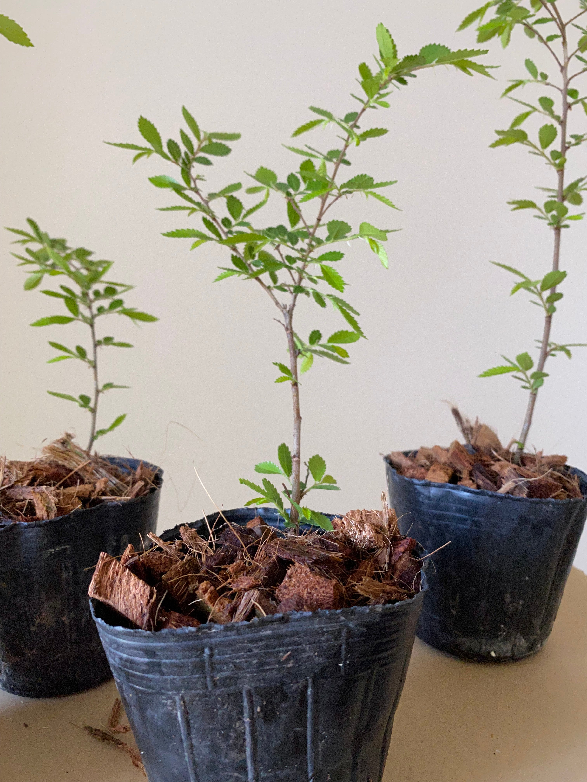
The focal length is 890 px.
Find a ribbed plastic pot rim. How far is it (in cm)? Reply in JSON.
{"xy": [268, 620], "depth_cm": 22.9}
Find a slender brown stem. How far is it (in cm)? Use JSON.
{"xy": [558, 234], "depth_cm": 36.3}
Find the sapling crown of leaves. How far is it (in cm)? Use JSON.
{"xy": [300, 235], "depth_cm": 25.7}
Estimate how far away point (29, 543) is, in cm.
29.5
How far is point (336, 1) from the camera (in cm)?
47.0
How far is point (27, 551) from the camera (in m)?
0.30
